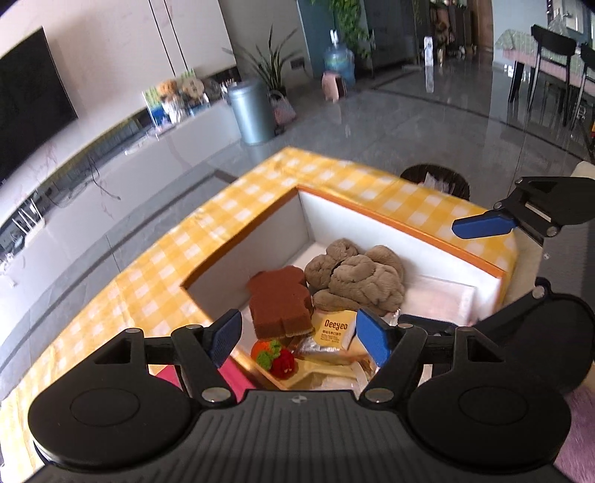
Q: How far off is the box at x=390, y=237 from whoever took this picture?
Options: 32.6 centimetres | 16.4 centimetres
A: 32.6 centimetres
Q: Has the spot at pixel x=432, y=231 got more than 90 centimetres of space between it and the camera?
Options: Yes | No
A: No
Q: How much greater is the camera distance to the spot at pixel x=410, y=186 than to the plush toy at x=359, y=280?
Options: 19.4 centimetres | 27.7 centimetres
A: 19.4 centimetres
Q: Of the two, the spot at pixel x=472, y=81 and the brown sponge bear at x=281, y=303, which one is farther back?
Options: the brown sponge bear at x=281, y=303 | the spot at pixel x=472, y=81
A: the spot at pixel x=472, y=81
